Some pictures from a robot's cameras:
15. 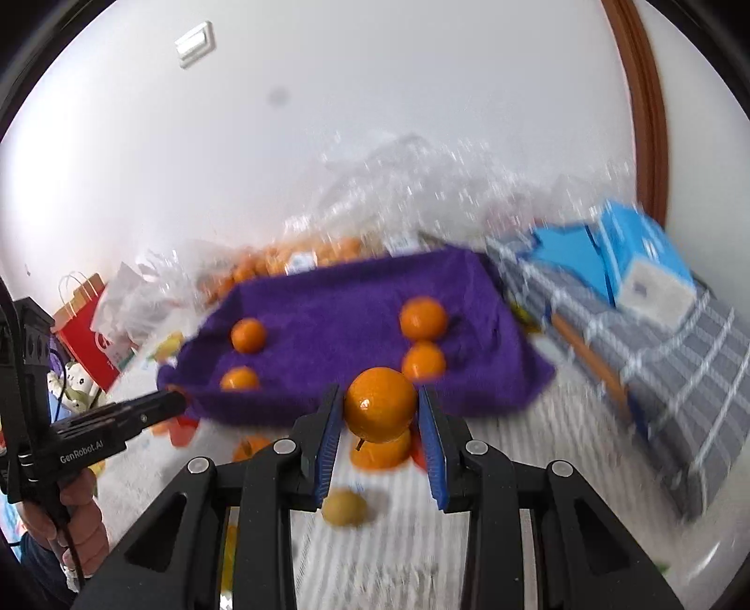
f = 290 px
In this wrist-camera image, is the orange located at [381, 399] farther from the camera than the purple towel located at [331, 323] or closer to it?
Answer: Closer
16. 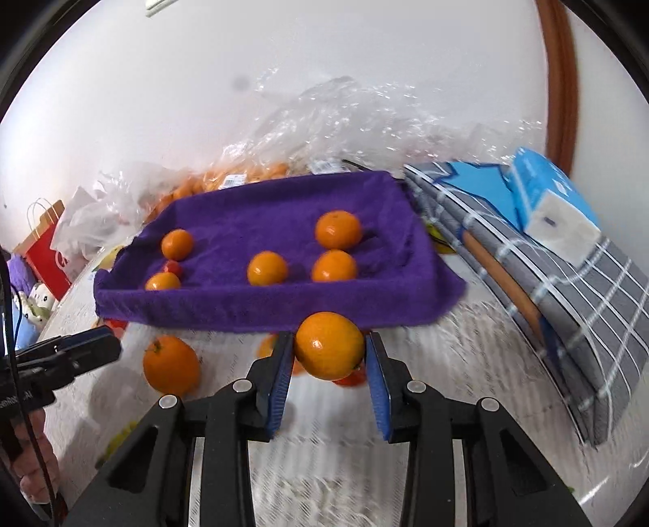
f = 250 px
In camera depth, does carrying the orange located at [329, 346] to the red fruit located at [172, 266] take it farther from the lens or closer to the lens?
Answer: Farther
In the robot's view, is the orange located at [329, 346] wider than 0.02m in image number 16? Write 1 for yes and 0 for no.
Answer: 1
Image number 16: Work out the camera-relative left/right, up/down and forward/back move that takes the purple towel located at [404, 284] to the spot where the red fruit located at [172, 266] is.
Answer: Left 0.209m, then up 0.015m, then forward 0.068m
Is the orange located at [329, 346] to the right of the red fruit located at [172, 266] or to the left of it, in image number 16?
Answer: Right
